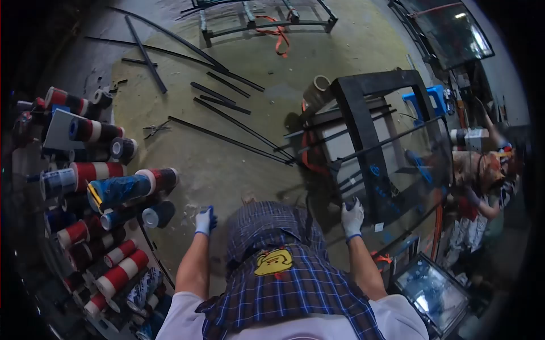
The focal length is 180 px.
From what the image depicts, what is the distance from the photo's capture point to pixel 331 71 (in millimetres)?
1347

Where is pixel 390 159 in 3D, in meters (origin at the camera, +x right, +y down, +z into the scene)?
(0.962, -0.132, 1.132)

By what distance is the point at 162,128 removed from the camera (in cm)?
121.7

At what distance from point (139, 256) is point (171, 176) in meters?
0.80

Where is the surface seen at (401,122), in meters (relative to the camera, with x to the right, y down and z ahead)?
(1.399, -0.555, 1.384)

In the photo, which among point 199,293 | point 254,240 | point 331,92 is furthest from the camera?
point 331,92

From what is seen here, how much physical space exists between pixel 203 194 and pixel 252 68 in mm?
1116

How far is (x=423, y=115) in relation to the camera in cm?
74.1

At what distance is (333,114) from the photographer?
1.01 m

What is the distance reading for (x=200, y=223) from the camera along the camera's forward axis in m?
0.58

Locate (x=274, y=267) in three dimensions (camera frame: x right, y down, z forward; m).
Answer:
(0.010, 0.145, 0.249)

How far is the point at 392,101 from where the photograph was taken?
1406 millimetres

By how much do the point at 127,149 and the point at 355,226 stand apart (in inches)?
62.44

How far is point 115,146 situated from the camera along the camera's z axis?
99.3cm

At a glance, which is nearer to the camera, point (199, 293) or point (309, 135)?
point (199, 293)

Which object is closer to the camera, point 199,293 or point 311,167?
point 199,293

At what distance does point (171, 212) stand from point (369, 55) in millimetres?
2448

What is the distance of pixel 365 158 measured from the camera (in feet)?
2.22

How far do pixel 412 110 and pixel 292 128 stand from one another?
5.090 ft

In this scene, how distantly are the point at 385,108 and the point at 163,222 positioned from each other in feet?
6.91

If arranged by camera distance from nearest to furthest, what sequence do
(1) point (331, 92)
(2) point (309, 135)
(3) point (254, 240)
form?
(3) point (254, 240), (1) point (331, 92), (2) point (309, 135)

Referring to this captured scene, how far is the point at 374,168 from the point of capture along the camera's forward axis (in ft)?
2.09
